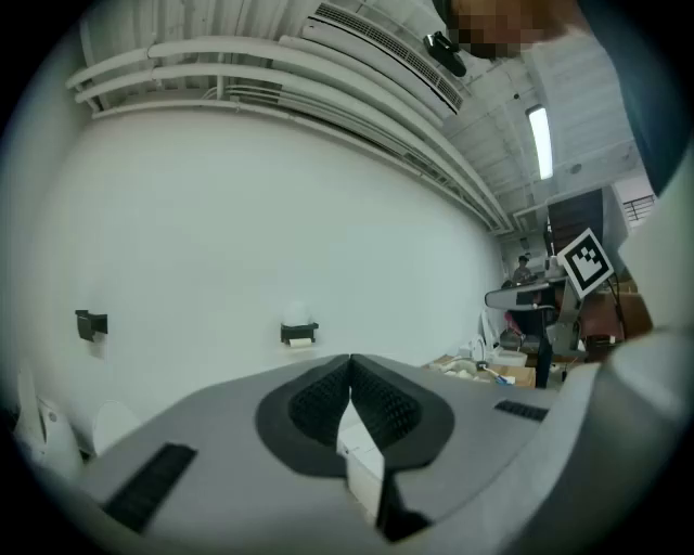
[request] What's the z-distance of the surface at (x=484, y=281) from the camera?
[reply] 207.7 cm
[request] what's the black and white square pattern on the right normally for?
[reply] it's a marker that cameras use to track position and orientation.
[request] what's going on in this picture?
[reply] it's a fisheye view from a gripper facing a plain white wall with black fixtures on it, with pipes along the ceiling and a cluttered work area off to the right.
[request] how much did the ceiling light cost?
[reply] can't tell from the photo
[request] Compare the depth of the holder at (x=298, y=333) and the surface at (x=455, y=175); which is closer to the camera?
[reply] the holder at (x=298, y=333)
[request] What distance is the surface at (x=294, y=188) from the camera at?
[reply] 87.2 cm
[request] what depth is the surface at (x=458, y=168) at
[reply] 140.2 cm
